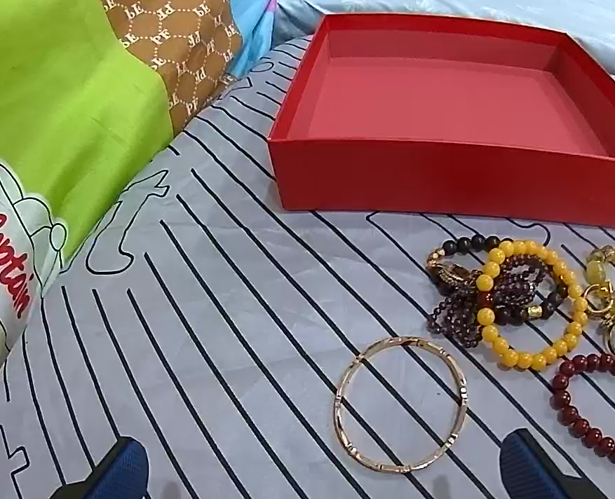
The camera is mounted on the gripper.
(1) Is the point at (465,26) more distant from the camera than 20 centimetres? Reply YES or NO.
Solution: YES.
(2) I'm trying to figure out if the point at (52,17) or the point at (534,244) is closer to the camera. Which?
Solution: The point at (534,244).
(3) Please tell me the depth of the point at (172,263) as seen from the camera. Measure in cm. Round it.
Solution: Approximately 24 centimetres.
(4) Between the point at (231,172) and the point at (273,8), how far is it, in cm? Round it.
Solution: Approximately 32 centimetres.
